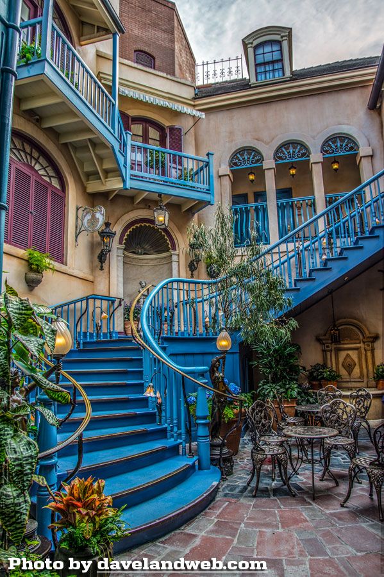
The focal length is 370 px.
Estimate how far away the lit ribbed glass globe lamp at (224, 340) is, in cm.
487.1
